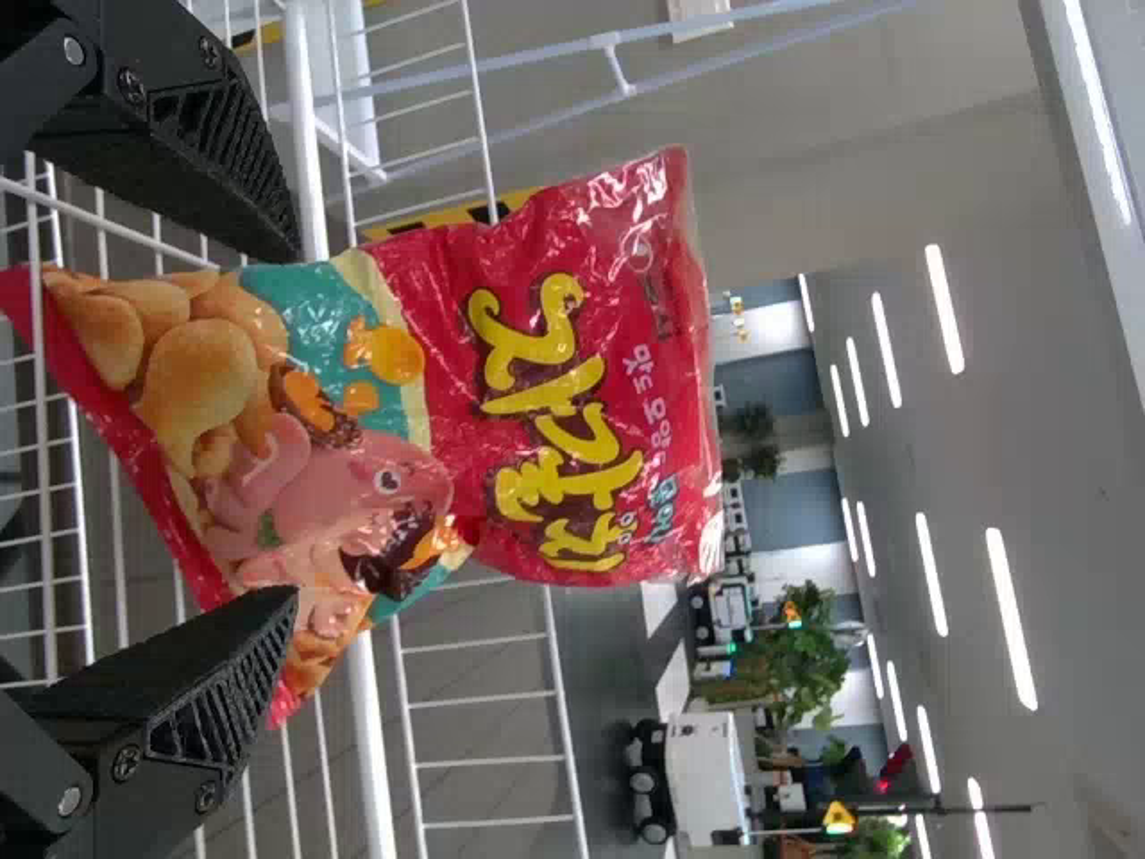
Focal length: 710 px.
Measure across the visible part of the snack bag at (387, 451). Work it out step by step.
Real span ~ 19.6 cm
Endpoints: (143, 499), (709, 390)
Span in the image = sqrt((709 - 143)**2 + (499 - 390)**2) = 576 px
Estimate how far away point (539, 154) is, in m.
1.45
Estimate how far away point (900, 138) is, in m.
1.30
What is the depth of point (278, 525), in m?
0.21
